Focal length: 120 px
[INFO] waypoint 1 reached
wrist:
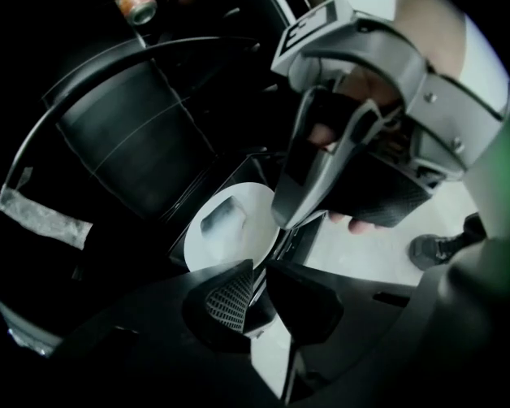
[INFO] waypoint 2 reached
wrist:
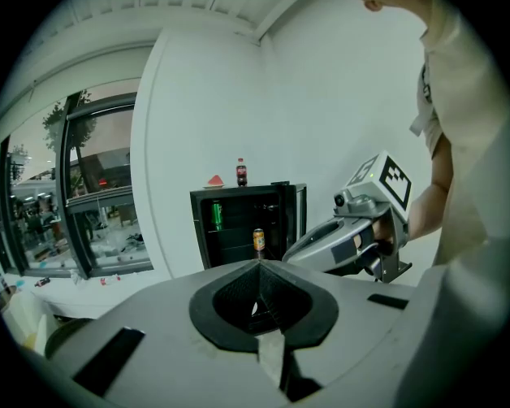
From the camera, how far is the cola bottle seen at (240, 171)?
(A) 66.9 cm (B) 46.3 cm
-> A
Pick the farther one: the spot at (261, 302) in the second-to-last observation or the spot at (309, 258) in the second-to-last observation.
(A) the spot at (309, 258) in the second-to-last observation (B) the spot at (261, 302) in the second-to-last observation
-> A
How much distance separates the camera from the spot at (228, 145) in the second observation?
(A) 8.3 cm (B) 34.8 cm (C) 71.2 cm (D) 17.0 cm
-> C
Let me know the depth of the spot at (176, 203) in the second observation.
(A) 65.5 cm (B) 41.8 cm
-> A
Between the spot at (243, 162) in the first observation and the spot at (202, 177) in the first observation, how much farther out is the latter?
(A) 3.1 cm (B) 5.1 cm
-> B
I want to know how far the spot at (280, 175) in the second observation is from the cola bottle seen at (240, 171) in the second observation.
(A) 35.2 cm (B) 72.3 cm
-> A
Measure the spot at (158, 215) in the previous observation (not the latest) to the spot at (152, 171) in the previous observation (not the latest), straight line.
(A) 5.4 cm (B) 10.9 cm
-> B
